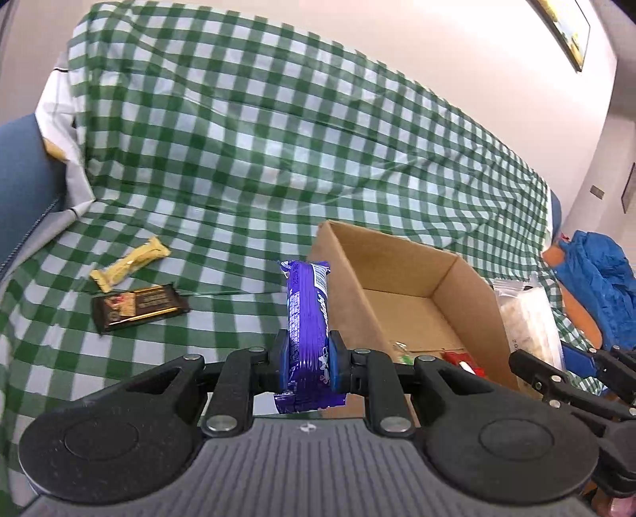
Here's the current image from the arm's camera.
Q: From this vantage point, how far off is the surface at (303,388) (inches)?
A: Roughly 5.0 in from the viewpoint.
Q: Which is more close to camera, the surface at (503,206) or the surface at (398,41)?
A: The surface at (398,41) is closer to the camera.
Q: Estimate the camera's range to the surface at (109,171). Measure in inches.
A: 17.7 in, roughly.
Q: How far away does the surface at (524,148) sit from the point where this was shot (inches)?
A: Approximately 36.3 in.
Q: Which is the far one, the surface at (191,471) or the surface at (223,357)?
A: The surface at (223,357) lies farther out.
